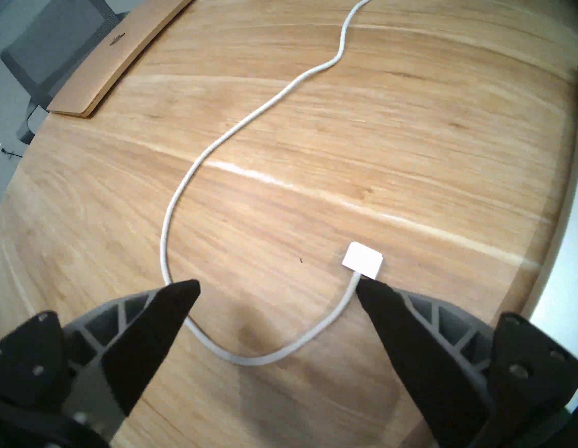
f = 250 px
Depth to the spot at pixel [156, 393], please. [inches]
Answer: 5.2 inches
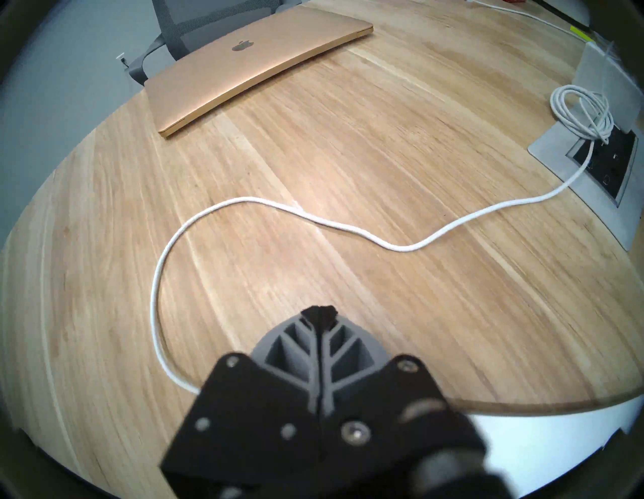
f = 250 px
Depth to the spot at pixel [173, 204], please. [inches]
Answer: 8.3 inches
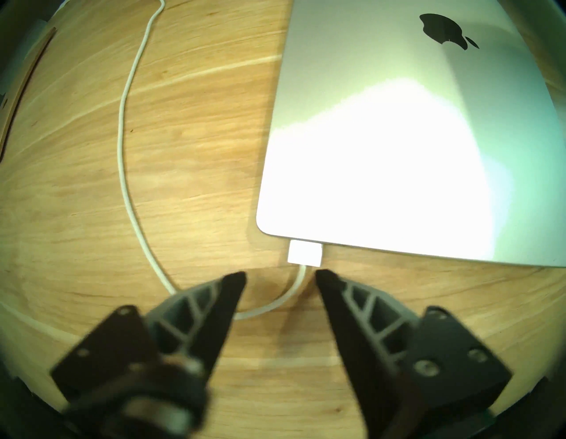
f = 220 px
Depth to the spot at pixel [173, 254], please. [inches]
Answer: 5.2 inches
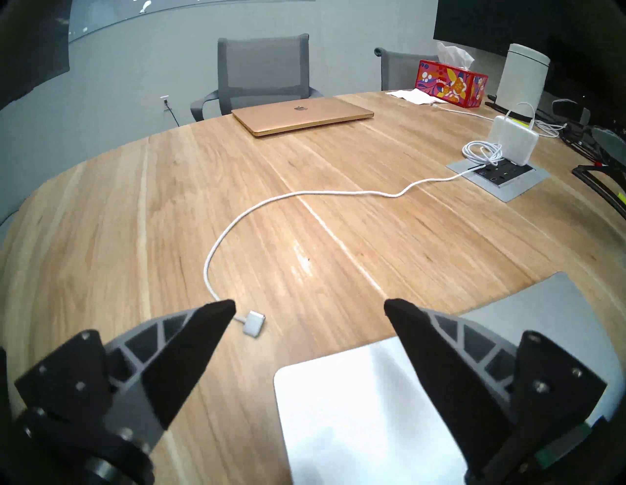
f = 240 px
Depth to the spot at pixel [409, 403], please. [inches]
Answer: 5.4 inches
